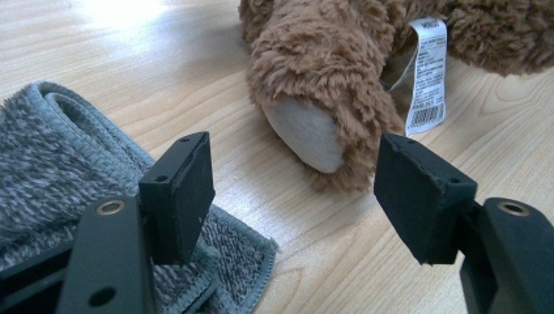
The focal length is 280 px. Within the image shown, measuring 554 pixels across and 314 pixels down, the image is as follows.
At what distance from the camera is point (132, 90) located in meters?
0.183

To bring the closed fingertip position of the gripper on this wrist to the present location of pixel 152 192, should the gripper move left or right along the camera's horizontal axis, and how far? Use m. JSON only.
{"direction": "left", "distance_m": 0.036}

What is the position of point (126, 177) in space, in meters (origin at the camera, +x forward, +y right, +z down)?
(0.122, -0.065, 0.009)

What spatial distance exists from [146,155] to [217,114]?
54mm

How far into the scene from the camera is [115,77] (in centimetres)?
18.8

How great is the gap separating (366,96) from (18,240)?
0.160 m

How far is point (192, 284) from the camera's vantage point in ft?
0.390

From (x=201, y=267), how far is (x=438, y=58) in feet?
0.615

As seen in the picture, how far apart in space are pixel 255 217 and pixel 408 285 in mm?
81

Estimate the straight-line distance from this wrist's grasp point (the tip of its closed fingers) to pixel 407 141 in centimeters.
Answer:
4.1

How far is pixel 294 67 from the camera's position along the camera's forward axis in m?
0.134

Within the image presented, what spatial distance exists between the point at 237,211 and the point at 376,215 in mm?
76

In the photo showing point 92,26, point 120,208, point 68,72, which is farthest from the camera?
point 92,26

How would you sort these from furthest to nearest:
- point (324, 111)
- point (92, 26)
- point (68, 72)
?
point (92, 26), point (68, 72), point (324, 111)

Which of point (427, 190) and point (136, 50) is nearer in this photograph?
point (427, 190)

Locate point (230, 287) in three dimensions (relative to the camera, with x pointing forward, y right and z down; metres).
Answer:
(0.124, -0.020, 0.057)

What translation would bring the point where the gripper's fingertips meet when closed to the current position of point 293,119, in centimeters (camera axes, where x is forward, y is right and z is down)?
(3.4, 0.3, -1.4)

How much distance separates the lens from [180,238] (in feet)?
0.242

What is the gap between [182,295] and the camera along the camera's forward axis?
0.381ft

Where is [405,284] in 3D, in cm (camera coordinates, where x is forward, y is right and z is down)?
(13.6, 6.2, 6.1)

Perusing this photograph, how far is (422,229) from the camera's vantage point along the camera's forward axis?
0.075m

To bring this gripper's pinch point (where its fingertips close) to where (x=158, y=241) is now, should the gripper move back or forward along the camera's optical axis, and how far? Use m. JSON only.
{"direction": "back", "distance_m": 0.034}

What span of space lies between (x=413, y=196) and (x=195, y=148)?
0.220 ft

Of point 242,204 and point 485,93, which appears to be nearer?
point 242,204

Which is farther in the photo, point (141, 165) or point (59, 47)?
point (59, 47)

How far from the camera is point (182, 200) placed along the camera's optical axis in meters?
0.075

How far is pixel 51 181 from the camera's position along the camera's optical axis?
0.116 meters
